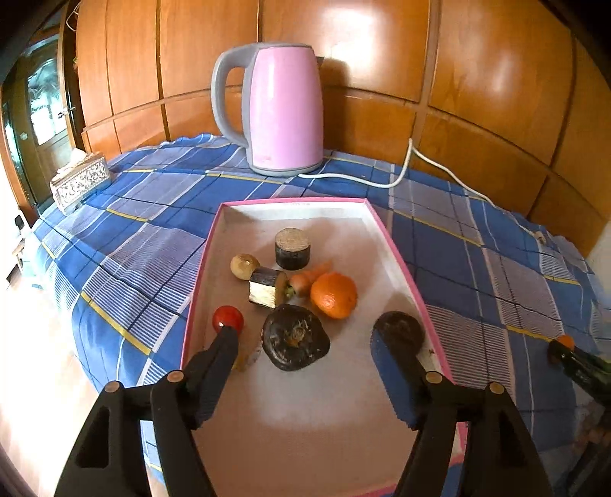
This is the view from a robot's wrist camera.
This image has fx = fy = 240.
how far away is pixel column 362, row 180 from the camera in this shot
Use cm. Reply in plain English. -> Seen from the camera, pixel column 362, row 180 lies at a depth of 38.4 cm.
Could you estimate how far pixel column 208, row 119 is from the camera (cm)? Reply in plain English. -> The distance between the lens and pixel column 208, row 119 is 55.2 cm.
What depth does the camera see pixel column 155, row 169 at (cm)? Reply in plain English. -> The photo places pixel column 155, row 169 at a depth of 45.7 cm.
how about pixel column 138, row 263, is it farther than 17 cm from the camera
Write 1 for yes and 0 for no. -> 1
distance from pixel column 362, row 193 to pixel column 308, row 417 (cm)? Reply in plain English. -> The distance of pixel column 362, row 193 from pixel column 308, row 417 is about 32.3 cm.
Can you tell how far pixel column 387, row 286 is from the camera (cm)? Reply in plain English. -> The camera is separated from pixel column 387, row 286 by 22.5 cm.
Pixel column 362, row 193 or pixel column 308, row 417: which one is farther away from the camera? Reply in plain English. -> Looking at pixel column 362, row 193 and pixel column 308, row 417, the one further back is pixel column 362, row 193.
Pixel column 138, row 263 to pixel column 208, row 119, how far (cm)? Reply in plain English. -> The Euclidean distance from pixel column 138, row 263 to pixel column 208, row 119 measures 53.7 cm.
